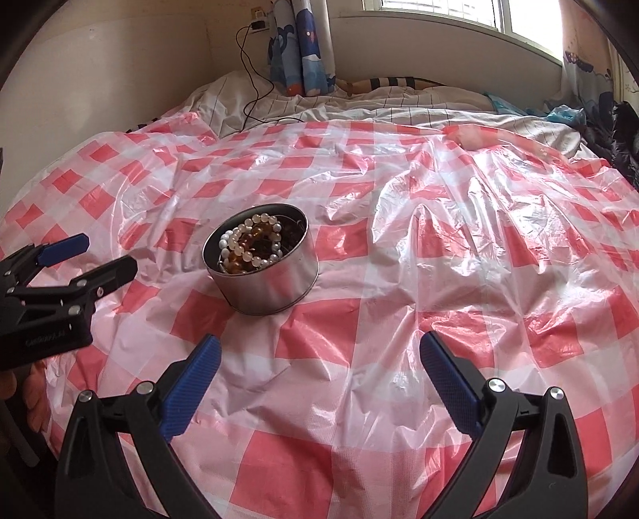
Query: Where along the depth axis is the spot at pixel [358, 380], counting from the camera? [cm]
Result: The image puts the spot at pixel [358, 380] at a depth of 14.2 centimetres.
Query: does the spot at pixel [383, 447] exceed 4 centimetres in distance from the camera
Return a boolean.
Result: True
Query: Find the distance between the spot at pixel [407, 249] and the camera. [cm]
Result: The depth of the spot at pixel [407, 249] is 21.2 centimetres.
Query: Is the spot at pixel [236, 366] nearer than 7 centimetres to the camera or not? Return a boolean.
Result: False
